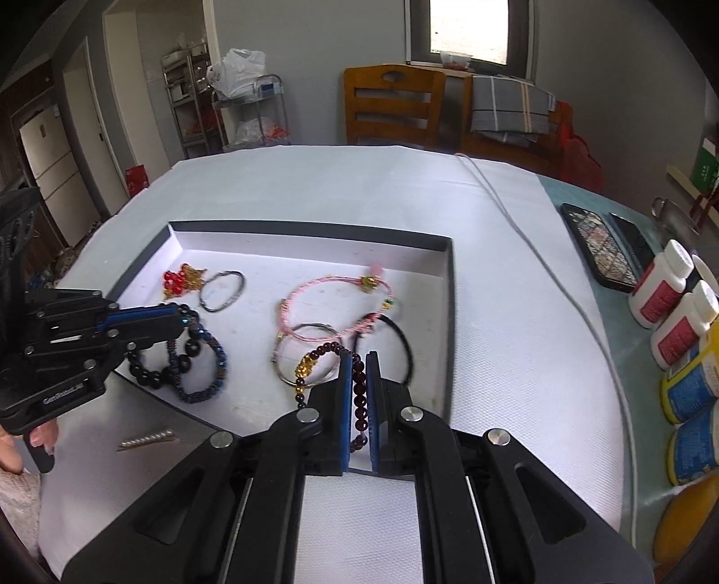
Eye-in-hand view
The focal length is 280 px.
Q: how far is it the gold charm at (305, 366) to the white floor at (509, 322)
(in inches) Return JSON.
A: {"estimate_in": 6.2}
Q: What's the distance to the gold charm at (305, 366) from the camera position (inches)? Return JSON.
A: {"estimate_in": 6.7}
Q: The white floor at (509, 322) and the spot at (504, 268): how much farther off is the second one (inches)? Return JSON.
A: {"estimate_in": 1.5}
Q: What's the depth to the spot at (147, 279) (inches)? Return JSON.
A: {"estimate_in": 9.1}
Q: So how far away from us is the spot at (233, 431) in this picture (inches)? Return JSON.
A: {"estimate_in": 5.8}
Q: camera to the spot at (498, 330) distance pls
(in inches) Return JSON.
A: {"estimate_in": 7.5}
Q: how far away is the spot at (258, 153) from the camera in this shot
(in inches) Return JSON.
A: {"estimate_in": 18.9}
